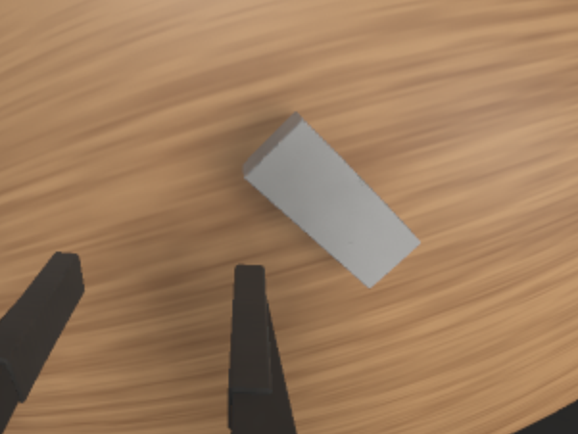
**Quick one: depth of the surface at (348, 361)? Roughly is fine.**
about 217 millimeters

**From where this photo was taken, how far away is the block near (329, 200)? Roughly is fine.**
about 158 millimeters

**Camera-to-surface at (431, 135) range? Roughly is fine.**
about 170 millimeters

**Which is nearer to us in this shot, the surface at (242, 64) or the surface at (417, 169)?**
the surface at (242, 64)

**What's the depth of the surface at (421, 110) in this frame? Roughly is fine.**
about 165 millimeters

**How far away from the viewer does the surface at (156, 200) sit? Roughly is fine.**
about 167 millimeters

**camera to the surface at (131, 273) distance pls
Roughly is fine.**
about 180 millimeters

